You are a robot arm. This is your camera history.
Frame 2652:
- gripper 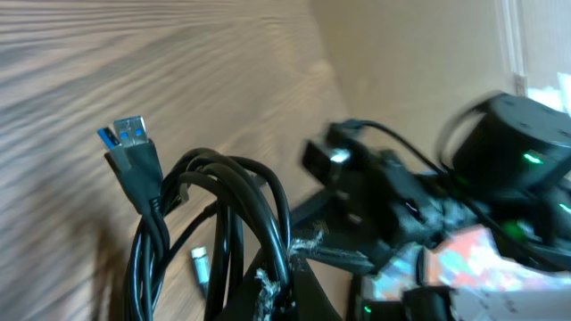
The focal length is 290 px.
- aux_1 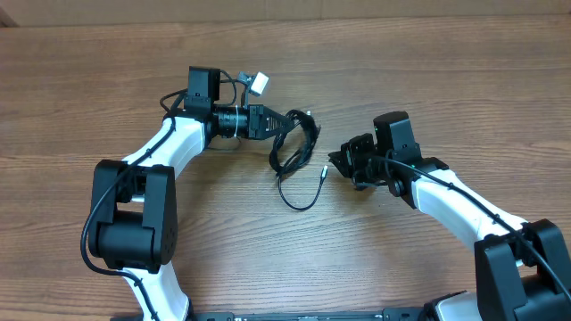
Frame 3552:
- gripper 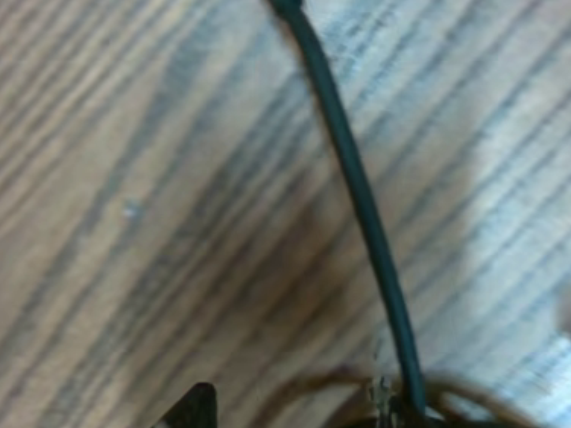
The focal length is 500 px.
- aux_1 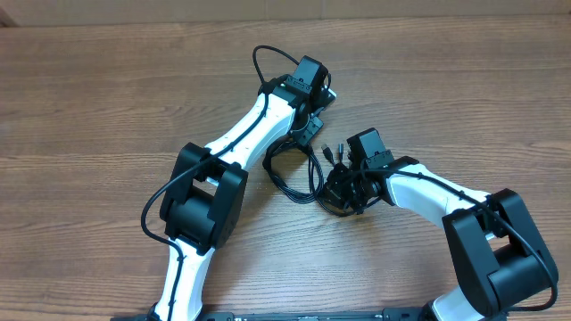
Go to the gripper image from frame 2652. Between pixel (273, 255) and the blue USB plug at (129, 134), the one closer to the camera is pixel (273, 255).
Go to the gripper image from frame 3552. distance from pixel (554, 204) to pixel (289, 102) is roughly 2.6in
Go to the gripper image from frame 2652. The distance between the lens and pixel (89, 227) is 6.7in.
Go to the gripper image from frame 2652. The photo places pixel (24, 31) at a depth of 6.5in.
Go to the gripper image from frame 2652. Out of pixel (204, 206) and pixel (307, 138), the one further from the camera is pixel (307, 138).
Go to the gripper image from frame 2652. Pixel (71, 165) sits 6.6in from the camera.
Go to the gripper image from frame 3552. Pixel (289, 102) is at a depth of 4.6in.
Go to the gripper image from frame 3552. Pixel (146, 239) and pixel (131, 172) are 0.7in apart.
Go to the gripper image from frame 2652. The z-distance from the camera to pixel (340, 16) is 31.1in.
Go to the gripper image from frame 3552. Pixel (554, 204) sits 4.3in from the camera.
